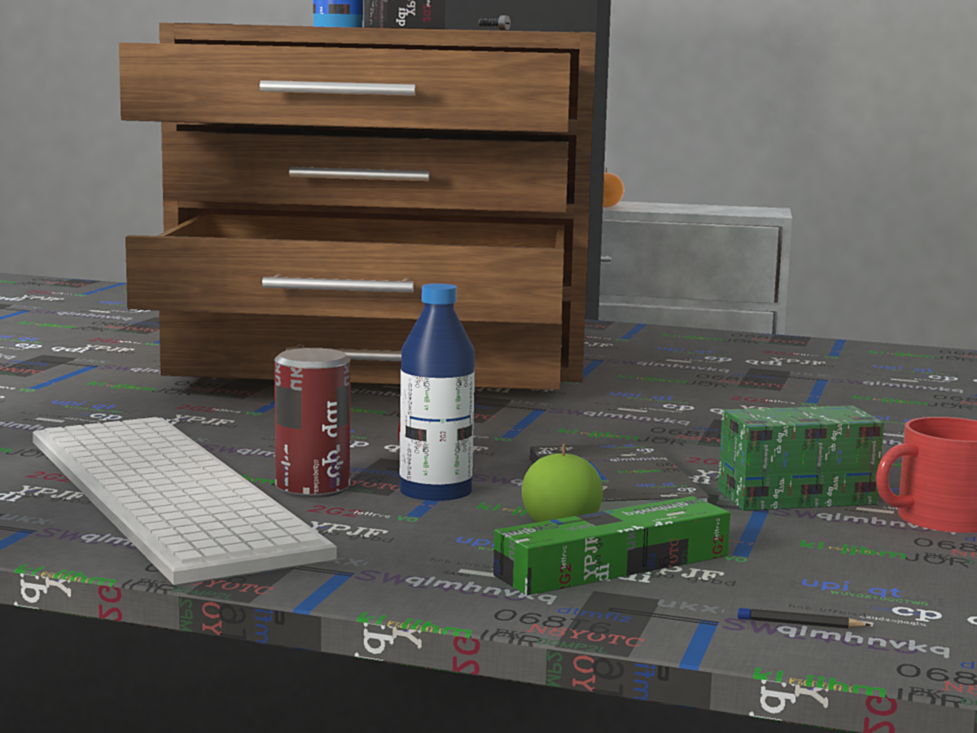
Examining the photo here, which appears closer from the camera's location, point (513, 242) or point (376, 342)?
point (376, 342)

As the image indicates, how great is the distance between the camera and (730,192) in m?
3.948

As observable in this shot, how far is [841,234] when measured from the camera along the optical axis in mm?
3924

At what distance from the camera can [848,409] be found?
1.397 m

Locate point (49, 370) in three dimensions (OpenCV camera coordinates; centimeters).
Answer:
(-51.6, 0.5, 181.2)

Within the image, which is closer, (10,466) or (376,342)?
(10,466)

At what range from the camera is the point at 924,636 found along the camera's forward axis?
107.1cm

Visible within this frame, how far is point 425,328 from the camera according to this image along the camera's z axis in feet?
4.373

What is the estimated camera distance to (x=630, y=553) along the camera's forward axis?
1.172 meters

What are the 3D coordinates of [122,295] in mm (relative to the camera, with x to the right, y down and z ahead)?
(-550, -107, 2320)

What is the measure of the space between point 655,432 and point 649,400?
14.1cm

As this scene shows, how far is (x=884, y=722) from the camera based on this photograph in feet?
3.212

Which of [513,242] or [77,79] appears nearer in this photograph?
[513,242]

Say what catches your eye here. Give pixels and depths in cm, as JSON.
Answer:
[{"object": "box", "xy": [799, 457], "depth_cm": 134.3}, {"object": "pencil", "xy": [799, 618], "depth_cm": 108.4}]

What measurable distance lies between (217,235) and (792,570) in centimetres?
93.5

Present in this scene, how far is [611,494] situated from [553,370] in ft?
1.220

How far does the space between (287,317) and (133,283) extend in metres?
0.189

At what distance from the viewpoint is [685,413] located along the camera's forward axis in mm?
1682
